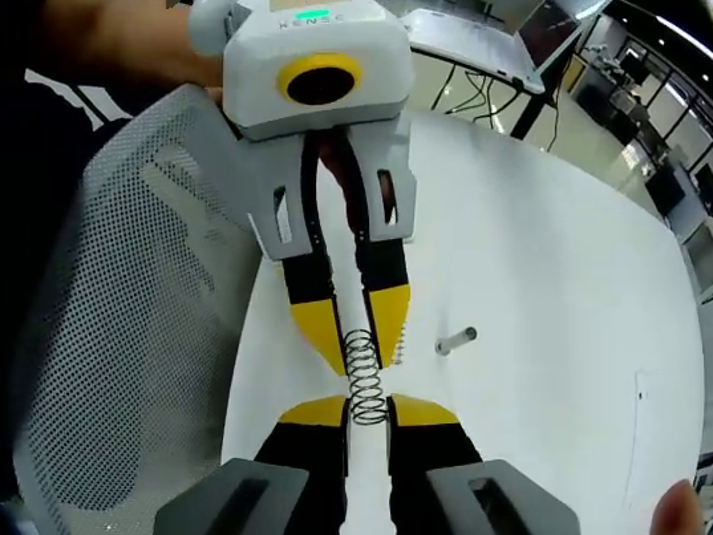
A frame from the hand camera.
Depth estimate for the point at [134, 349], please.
Close to 15.5 centimeters.

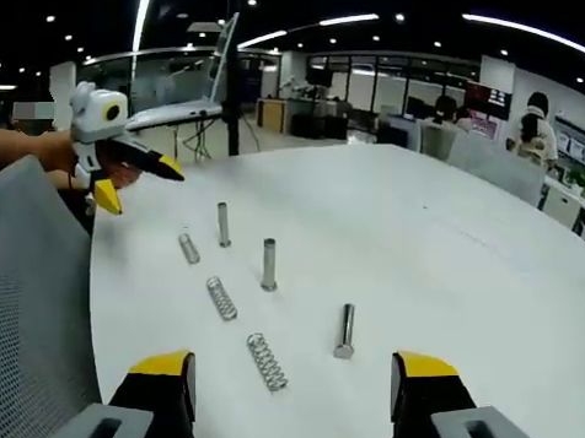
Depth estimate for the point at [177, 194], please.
Close to 47.8 centimeters.

